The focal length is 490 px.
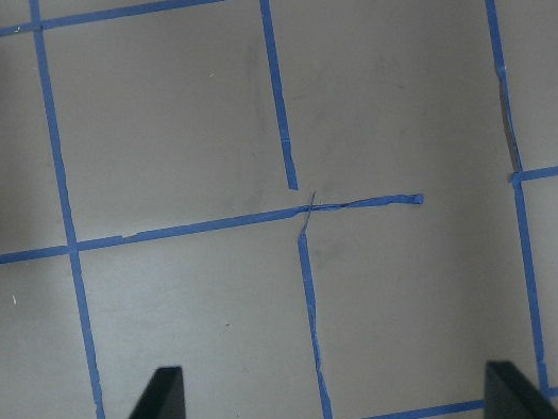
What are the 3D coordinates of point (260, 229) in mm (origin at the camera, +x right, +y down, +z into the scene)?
(-19, 21, 534)

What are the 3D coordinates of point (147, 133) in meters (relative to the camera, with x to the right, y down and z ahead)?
(-0.141, -0.081, 0.530)

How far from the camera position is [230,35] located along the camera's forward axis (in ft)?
1.711

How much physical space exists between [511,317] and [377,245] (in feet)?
0.549

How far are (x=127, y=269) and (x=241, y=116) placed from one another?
20.7 centimetres

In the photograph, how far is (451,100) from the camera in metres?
0.520

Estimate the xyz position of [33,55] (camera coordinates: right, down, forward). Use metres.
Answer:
(-0.261, -0.163, 0.527)

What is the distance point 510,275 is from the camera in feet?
1.742

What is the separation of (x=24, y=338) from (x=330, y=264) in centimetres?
34.2

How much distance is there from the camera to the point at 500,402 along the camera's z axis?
0.438 ft

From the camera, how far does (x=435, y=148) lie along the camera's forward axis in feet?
1.719

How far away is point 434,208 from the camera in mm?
528

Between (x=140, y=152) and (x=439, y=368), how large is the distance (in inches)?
15.75

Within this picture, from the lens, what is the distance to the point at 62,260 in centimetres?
54.1

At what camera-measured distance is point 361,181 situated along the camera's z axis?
528 mm

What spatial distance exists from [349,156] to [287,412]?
0.942 ft

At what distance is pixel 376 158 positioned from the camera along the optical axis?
1.725 ft

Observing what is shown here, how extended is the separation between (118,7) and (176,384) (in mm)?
485
